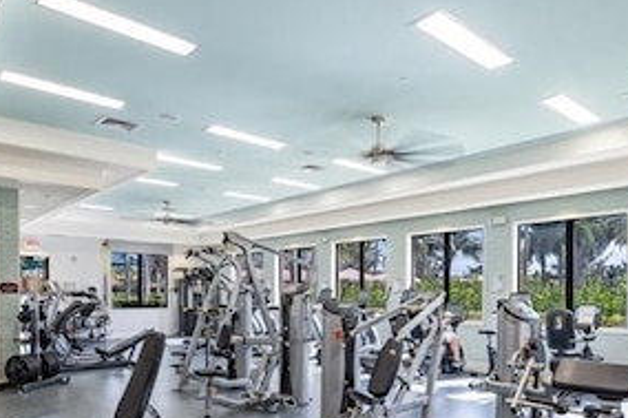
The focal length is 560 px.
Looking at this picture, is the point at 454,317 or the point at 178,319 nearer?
the point at 454,317

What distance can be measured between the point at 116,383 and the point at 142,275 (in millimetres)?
7551

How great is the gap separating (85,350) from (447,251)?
6.60 meters

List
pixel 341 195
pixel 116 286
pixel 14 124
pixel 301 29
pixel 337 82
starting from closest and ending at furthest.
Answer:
pixel 301 29 < pixel 337 82 < pixel 14 124 < pixel 341 195 < pixel 116 286

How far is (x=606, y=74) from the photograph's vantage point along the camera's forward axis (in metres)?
5.13

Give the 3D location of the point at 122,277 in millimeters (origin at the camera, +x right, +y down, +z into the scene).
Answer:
(-4985, 1938, 14870)

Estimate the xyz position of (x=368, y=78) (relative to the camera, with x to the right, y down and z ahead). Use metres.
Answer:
(0.51, -1.12, 5.30)

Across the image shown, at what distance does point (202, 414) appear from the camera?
18.7ft

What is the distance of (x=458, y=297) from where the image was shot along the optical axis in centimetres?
938

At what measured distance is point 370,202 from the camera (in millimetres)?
10116

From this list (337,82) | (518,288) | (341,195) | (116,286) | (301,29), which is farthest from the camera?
(116,286)

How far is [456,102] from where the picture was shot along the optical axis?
5.89 metres

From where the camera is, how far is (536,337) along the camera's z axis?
4.02 metres

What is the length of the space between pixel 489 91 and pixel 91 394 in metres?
5.93

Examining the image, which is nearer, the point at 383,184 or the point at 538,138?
the point at 538,138

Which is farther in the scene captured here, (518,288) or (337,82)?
(518,288)

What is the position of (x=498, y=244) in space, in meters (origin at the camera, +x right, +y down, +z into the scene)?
(2.93, 0.62, 8.66)

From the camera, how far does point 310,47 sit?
4724 mm

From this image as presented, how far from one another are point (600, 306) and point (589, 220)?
48.2 inches

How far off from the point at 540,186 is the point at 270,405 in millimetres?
4786

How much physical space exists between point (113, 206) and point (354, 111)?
26.1 ft

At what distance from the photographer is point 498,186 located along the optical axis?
8.33 metres

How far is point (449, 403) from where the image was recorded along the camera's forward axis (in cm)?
621
